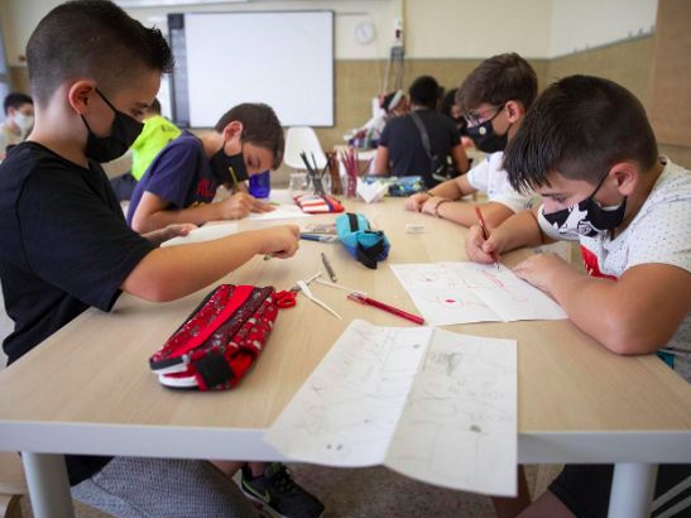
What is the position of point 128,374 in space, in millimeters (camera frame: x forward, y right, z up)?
(654, -275, -146)

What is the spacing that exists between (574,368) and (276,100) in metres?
5.70

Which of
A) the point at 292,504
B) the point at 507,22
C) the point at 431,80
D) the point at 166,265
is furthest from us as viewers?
the point at 507,22

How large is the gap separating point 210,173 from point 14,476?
1.16 m

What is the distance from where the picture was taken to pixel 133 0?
568cm

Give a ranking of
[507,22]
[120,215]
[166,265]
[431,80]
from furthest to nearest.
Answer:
[507,22], [431,80], [120,215], [166,265]

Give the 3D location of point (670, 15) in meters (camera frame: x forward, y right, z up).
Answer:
(2.65, 1.67, 1.25)

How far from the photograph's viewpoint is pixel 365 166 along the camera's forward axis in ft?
12.2

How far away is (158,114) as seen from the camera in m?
2.78

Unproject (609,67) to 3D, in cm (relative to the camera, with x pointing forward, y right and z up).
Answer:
(390, 199, 145)

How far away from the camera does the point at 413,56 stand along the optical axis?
5710 millimetres

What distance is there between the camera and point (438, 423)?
1.83ft

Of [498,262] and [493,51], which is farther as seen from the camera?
[493,51]

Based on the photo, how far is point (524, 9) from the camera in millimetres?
5531

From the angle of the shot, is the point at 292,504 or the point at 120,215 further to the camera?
the point at 292,504

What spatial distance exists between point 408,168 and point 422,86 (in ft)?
1.74

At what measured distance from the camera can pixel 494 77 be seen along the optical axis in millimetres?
1625

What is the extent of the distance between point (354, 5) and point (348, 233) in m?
5.12

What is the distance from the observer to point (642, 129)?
0.84 m

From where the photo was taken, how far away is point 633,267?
77 centimetres

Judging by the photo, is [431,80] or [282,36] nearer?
[431,80]

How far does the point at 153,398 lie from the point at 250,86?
5776 mm

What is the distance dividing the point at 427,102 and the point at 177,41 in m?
3.80
